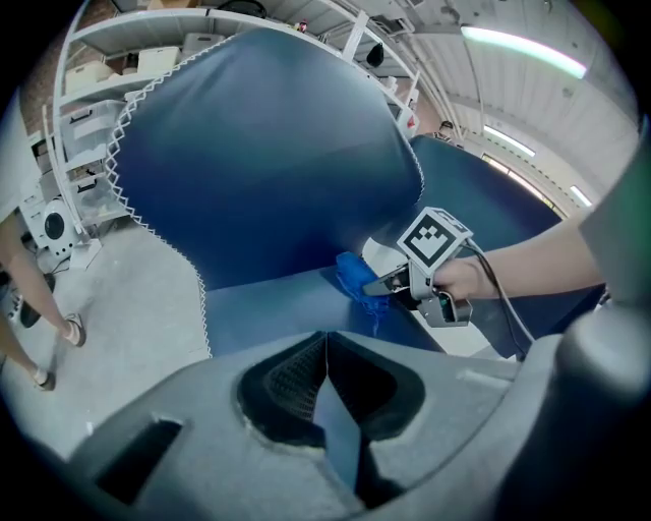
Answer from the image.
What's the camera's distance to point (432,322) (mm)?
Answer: About 198 mm.
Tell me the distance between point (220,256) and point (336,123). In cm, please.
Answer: About 24.6 cm.
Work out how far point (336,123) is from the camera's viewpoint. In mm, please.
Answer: About 173 mm.
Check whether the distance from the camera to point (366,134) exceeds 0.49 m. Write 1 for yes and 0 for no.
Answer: 0
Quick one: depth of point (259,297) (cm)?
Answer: About 24.1 cm.
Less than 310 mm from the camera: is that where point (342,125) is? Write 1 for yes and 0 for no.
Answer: 1
